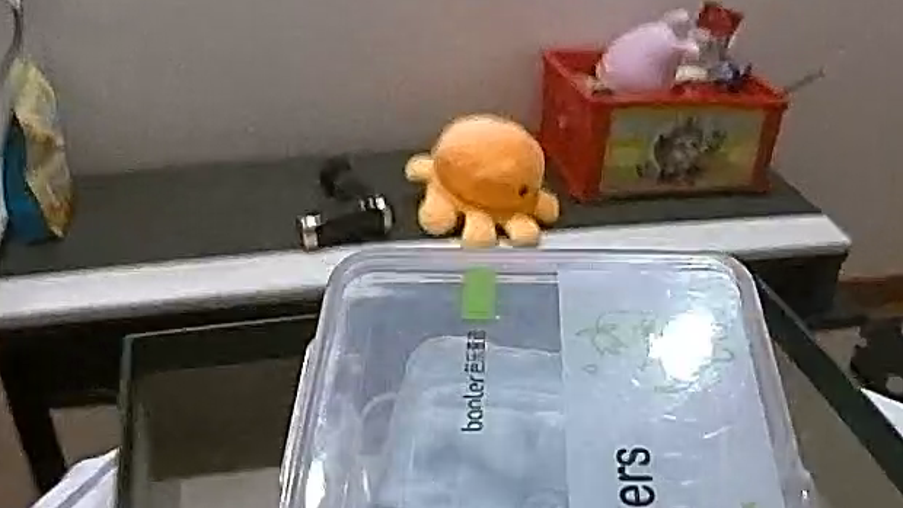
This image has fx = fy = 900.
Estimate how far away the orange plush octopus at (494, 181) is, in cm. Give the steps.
Physical size ≈ 16.5 cm
Endpoints: (421, 202), (543, 168)
Size in pixels = sqrt((543 - 421)^2 + (202 - 168)^2) = 127 px
Distance = focal length * physical size / size in pixels = 900 * 16.5 / 127 = 116.9 cm
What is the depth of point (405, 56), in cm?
129.7
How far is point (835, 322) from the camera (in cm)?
133.7
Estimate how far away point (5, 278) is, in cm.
98.1
